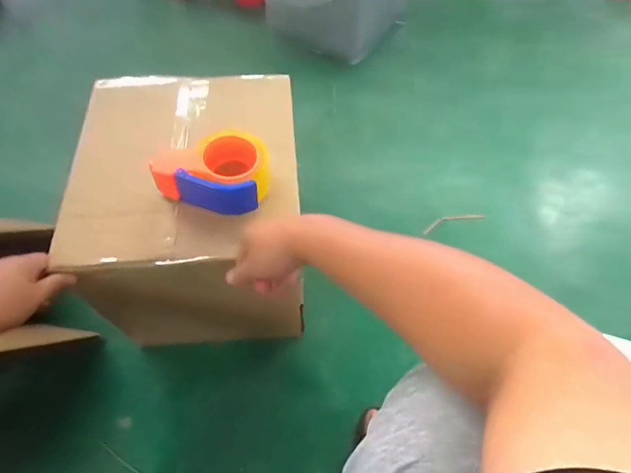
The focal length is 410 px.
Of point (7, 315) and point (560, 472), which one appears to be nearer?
point (560, 472)

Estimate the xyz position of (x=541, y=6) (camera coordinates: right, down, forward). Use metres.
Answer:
(0.782, -0.796, 1.407)

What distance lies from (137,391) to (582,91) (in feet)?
5.11

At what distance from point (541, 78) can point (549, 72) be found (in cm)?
4.2

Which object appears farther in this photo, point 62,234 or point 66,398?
point 66,398

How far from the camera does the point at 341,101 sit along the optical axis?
3.830 feet

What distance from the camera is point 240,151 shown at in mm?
547

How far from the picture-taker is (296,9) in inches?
45.11

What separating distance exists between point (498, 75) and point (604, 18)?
0.50m

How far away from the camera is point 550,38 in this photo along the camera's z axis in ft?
4.49

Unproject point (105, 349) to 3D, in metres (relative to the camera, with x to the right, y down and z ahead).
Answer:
(-0.426, 0.230, 0.824)

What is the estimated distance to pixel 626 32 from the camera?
1.39 meters

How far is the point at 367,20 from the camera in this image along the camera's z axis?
3.794 feet

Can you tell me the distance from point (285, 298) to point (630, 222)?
81.9cm

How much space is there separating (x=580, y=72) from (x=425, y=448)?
4.866 ft

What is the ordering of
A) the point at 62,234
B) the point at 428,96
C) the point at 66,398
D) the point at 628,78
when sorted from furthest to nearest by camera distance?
the point at 628,78 → the point at 428,96 → the point at 66,398 → the point at 62,234

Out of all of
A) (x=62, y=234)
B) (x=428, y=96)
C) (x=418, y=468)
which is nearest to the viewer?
(x=418, y=468)

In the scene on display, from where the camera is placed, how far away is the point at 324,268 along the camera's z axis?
14.50 inches

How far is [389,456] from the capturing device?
0.33 meters

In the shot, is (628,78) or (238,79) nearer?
(238,79)

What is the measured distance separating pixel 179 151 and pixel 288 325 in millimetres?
397

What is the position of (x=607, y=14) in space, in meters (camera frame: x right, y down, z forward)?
(1.014, -0.771, 1.414)

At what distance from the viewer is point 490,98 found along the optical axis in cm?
124.9
